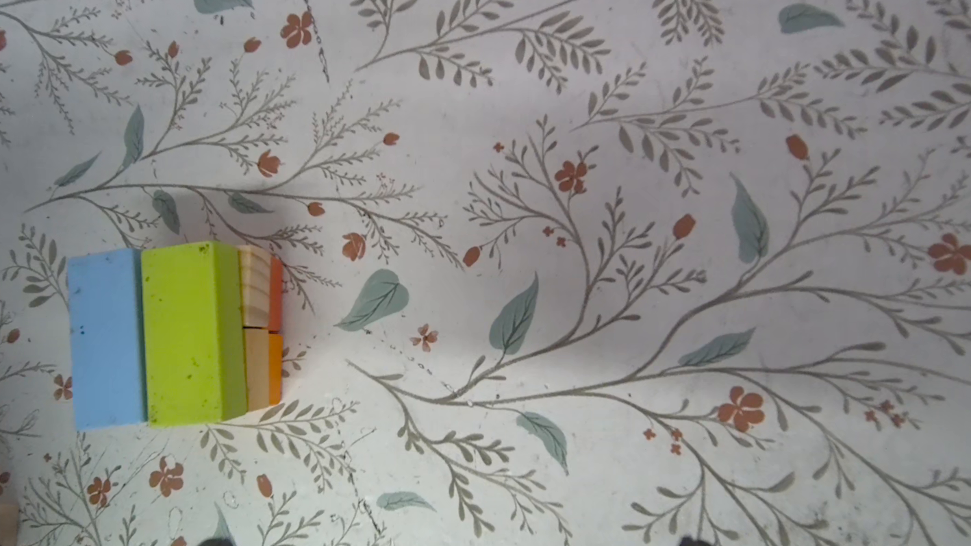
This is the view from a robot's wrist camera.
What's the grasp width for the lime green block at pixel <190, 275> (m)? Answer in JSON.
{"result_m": 0.034}

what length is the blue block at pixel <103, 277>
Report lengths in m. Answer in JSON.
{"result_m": 0.059}

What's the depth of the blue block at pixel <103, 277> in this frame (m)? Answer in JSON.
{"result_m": 0.169}

